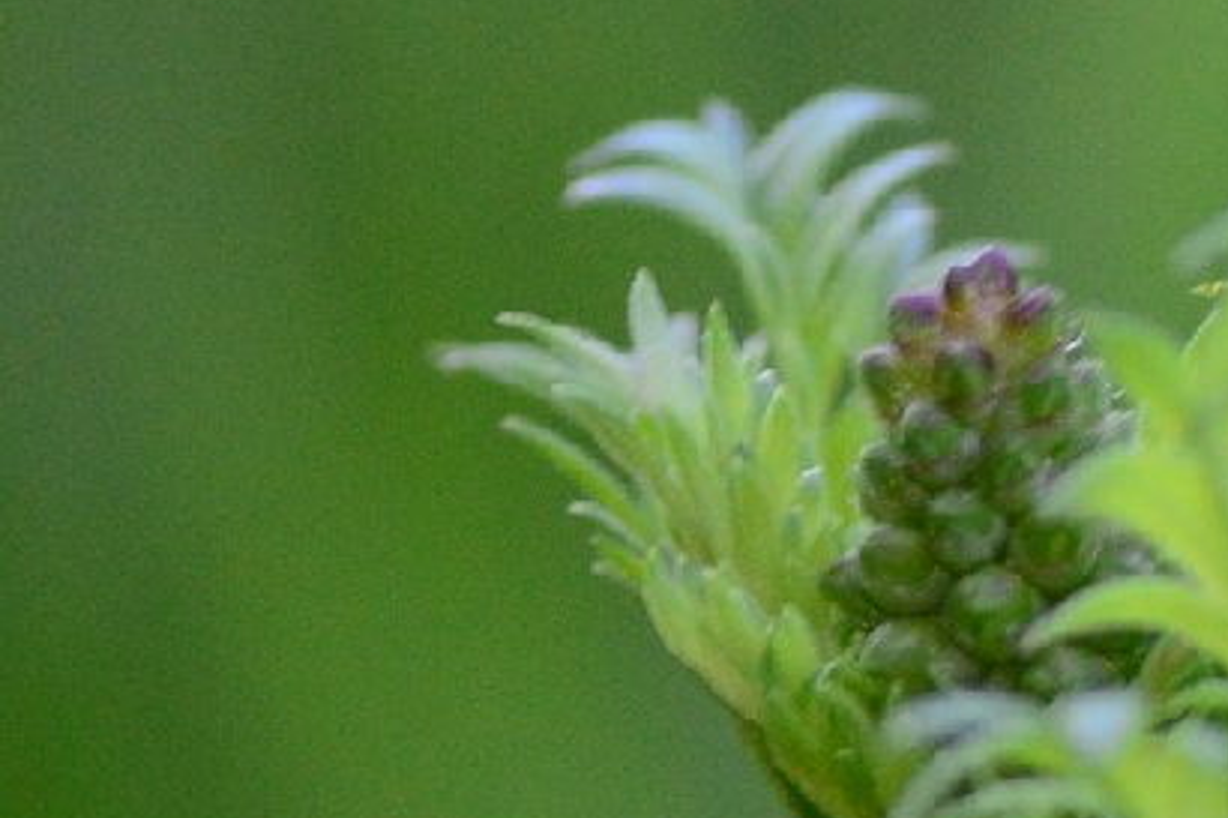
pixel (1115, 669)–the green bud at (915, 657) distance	0.3 in.
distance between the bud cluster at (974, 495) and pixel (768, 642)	0.4 in.
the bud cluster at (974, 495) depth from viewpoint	4.0 in.
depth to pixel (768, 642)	4.0 in.
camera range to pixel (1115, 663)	4.0 in.
